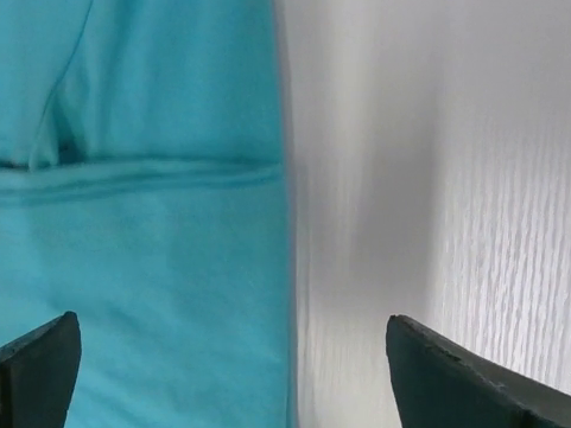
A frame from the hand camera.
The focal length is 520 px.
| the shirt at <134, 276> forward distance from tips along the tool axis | 51 mm. |
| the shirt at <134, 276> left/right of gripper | Left. |
